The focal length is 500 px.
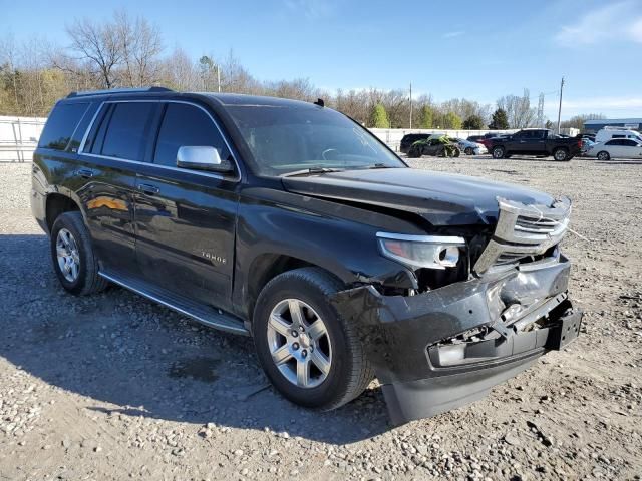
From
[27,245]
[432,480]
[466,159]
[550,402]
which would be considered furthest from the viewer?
[466,159]

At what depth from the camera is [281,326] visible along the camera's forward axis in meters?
3.12

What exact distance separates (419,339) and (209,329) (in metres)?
2.39

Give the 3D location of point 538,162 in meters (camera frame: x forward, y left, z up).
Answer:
(29.55, -12.85, 4.60)

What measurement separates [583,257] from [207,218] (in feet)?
18.4

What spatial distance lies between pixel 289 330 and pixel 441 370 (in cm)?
96

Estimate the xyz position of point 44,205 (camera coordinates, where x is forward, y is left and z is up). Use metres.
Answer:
(5.55, 3.07, 0.38)

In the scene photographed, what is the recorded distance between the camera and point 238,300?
347 cm

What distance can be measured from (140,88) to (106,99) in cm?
50

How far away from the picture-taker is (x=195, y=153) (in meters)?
3.35

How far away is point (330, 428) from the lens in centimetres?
297

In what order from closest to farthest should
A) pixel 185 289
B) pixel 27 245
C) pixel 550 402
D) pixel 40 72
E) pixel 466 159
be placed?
pixel 550 402 < pixel 185 289 < pixel 27 245 < pixel 466 159 < pixel 40 72

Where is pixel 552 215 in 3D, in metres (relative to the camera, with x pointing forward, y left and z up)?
(3.04, -1.41, 0.15)

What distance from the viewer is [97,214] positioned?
185 inches

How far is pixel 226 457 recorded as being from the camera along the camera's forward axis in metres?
2.70

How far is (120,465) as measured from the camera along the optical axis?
263cm

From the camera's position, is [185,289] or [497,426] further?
[185,289]

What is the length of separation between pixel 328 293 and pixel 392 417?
0.75 metres

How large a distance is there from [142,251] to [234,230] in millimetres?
1247

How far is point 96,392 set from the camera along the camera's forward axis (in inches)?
131

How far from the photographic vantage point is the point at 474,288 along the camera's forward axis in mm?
2646

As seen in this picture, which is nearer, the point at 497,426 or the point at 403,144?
the point at 497,426

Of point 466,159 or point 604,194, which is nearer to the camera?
point 604,194
